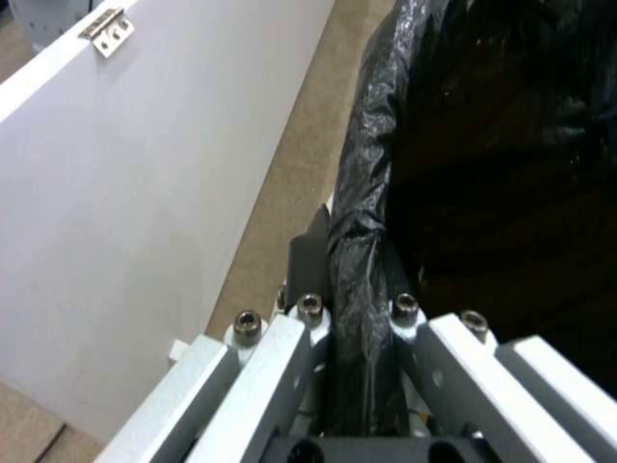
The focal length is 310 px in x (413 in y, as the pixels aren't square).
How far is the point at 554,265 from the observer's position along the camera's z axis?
20.1 centimetres

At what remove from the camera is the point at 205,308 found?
55.1 cm

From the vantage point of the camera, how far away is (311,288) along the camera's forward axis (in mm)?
104

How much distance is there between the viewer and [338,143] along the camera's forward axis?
83.0 cm

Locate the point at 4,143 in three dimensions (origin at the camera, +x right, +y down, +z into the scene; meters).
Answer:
(-0.214, -0.047, 0.218)

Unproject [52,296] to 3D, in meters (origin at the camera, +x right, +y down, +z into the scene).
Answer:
(-0.224, 0.042, 0.270)

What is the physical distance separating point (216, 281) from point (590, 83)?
536 millimetres

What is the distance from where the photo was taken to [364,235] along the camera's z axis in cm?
10.2

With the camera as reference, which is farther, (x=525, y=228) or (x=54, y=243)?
(x=54, y=243)

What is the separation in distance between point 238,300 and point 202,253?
0.13 m

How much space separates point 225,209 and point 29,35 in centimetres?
76.5

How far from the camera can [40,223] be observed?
25.1 cm

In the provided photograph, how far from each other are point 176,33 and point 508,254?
387 mm

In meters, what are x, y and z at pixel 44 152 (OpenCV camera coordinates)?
(-0.210, -0.047, 0.245)

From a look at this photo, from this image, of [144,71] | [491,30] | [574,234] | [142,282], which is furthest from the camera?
[142,282]

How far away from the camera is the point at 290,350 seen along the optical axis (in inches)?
3.04

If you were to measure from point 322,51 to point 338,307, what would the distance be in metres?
1.07

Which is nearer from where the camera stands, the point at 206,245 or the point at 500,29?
the point at 500,29

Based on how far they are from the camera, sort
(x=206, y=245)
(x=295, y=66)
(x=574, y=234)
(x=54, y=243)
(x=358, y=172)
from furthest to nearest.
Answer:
(x=295, y=66), (x=206, y=245), (x=54, y=243), (x=574, y=234), (x=358, y=172)

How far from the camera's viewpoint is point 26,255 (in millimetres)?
244

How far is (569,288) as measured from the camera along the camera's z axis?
20.0 centimetres

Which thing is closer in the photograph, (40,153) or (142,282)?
(40,153)

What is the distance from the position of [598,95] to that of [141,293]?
43.5 centimetres
